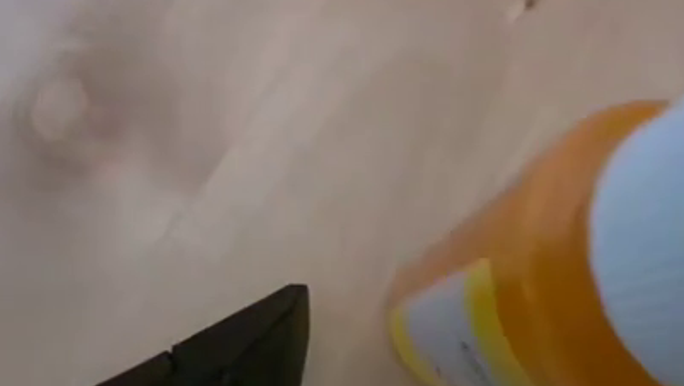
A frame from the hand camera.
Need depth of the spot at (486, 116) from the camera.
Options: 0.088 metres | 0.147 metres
0.147 metres
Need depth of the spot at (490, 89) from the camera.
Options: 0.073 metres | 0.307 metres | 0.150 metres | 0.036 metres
0.150 metres
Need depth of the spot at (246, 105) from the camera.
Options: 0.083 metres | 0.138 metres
0.138 metres
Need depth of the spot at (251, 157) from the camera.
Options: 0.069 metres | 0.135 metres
0.135 metres
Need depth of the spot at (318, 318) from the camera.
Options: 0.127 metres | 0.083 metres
0.127 metres
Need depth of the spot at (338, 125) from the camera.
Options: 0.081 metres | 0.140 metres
0.140 metres
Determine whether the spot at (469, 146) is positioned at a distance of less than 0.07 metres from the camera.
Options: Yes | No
No
